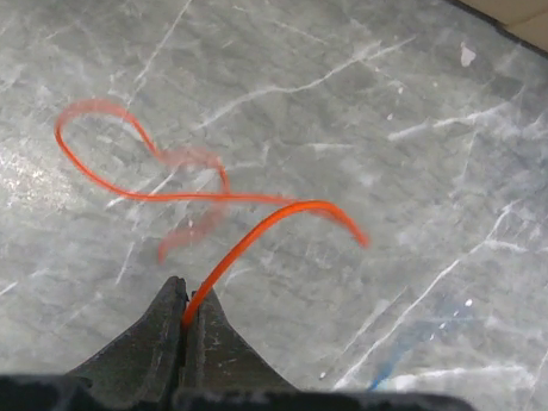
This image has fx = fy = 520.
Estimate depth: point (434, 215). Report lengths in cm. A rough figure will do. Return JSON. -> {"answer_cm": 29}
Between point (480, 109) and point (454, 260), what's the distance in cm? A rough figure will do. Return JSON. -> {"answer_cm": 9}
How far is point (43, 167) to point (8, 300) in cm? A rough figure will do. Return JSON. -> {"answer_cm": 6}
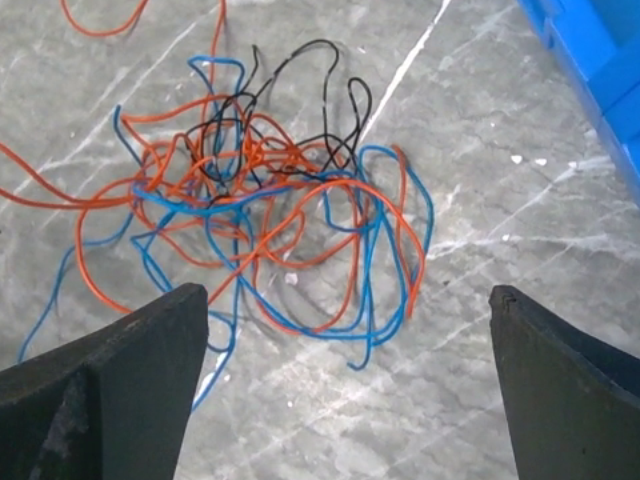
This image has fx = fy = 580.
Estimate depth: point (171, 306). Report lengths in cm. A rough figure will do. Return JSON. -> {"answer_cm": 13}
Between point (610, 436) and point (171, 306), what's the distance in cm? A rough figure will do. Return JSON. -> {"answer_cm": 9}
How far is point (462, 468) to point (162, 267) in cm? A rough figure will do. Return JSON. -> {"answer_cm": 18}
